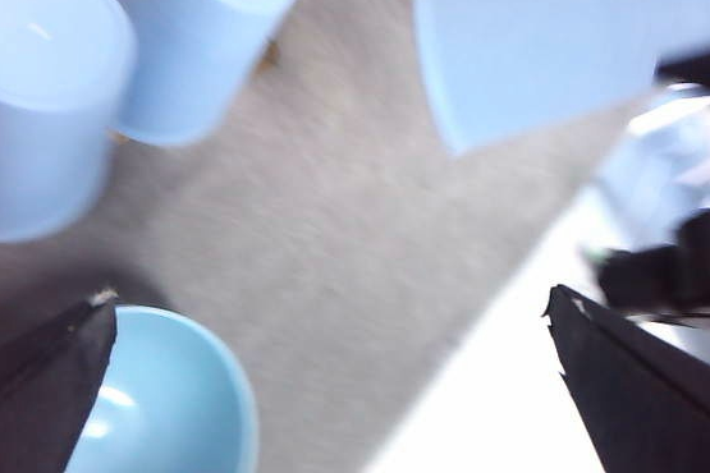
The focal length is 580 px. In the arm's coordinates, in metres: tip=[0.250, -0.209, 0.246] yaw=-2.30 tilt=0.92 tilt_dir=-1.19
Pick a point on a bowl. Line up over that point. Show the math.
Bowl: at (172, 398)
Spot straight below the gripper: (124, 384)
Gap right in the image ≈ 0.023 m
Gap up in the image ≈ -0.006 m
Image right, in the arm's axes = (cos(yaw), sin(yaw)) = (cos(-2.30), sin(-2.30)) = (-0.666, -0.746)
Image up, in the arm's axes = (-sin(yaw), cos(yaw)) = (0.746, -0.666)
Move = gap right * image right + gap up * image up = 0.023 * (-0.666, -0.746) + (-0.006) * (0.746, -0.666) = (-0.020, -0.013) m
Goal = tip + move = (0.250, -0.209) + (-0.020, -0.013) = (0.230, -0.222) m
Distance to move = sqrt((-0.020)^2 + (-0.013)^2) = 0.024 m
Lined up already (within 0.02 m)? 0.024 >= 0.02, so no
